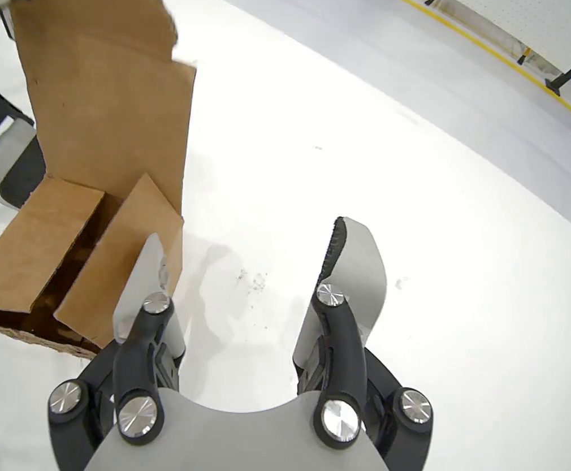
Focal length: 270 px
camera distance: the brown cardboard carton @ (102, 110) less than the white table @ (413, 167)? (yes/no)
Yes.
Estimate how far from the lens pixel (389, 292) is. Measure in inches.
10.3 inches, roughly.
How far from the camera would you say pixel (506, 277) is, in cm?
Around 30.7 centimeters.
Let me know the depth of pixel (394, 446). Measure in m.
It's 0.065 meters away.
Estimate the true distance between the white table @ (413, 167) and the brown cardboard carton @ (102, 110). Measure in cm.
approx 32.0 centimeters
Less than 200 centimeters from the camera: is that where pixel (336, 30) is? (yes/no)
Yes.
